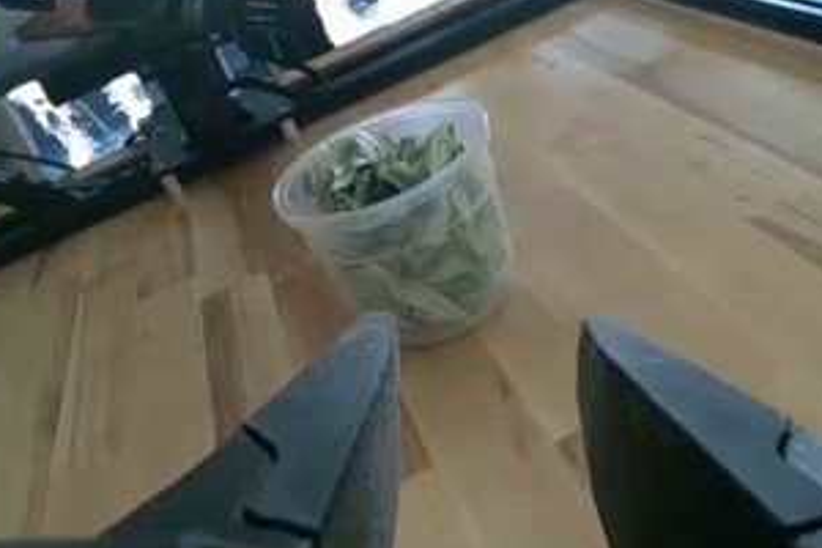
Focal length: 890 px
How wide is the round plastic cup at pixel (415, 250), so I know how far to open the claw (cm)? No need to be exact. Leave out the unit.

8

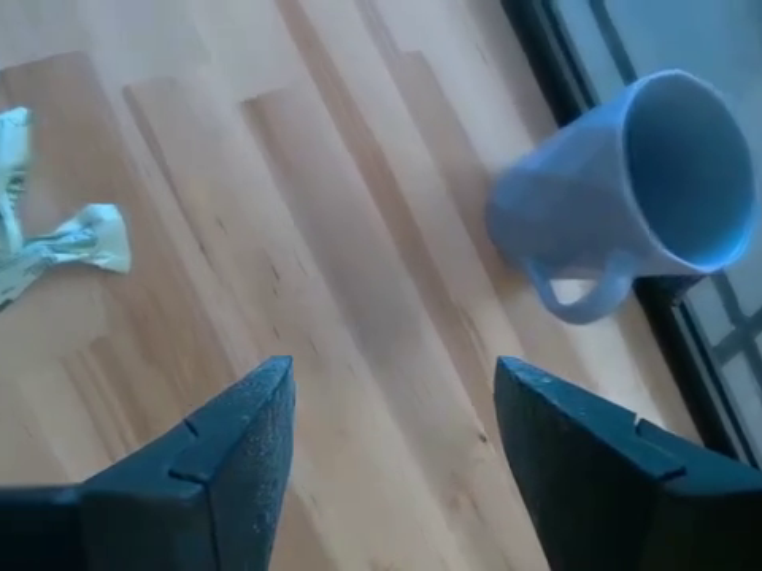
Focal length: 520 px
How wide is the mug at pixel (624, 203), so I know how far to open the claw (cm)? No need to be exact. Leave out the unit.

8

